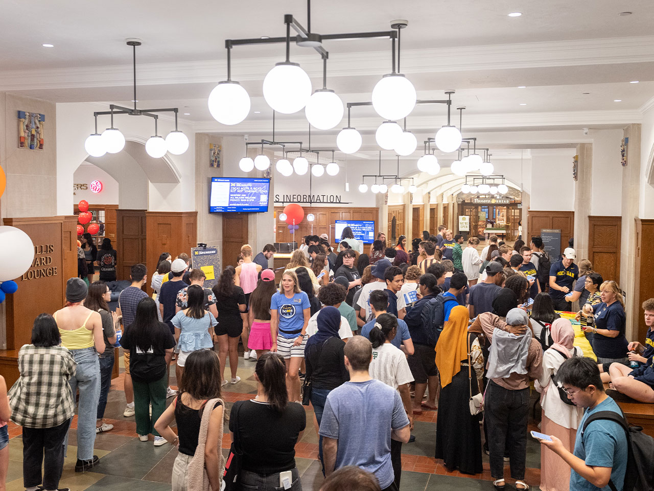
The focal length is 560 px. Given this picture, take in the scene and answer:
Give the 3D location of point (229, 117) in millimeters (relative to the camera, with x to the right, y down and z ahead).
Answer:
(-541, -711, 3115)

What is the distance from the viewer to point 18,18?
4434mm

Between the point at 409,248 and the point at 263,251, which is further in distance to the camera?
the point at 409,248

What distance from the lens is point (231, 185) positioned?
11.4 meters

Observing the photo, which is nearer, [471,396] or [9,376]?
[471,396]

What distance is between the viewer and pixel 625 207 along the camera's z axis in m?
9.48

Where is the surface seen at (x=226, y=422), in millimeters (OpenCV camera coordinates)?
(-900, 1579, 5000)

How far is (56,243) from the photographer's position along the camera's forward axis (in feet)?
23.2

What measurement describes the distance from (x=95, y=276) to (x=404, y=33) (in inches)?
613

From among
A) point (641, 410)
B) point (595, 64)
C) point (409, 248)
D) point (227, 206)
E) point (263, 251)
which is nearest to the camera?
point (641, 410)

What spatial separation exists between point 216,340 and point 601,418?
496cm

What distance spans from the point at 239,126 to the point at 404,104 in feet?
25.8

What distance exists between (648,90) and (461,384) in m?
5.37

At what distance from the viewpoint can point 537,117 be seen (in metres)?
9.37

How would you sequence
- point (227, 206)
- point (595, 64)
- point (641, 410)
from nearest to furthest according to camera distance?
point (641, 410) → point (595, 64) → point (227, 206)

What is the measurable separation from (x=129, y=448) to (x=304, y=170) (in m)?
5.05

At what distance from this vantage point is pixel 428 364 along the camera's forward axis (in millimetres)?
5613

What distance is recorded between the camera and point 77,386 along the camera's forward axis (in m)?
4.59

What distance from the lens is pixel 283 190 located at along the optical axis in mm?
21000

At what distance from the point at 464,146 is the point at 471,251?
186 inches

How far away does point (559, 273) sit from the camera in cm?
844

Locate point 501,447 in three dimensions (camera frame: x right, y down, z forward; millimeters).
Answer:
(1318, 1518, 4223)

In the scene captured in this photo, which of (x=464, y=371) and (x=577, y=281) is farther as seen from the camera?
(x=577, y=281)
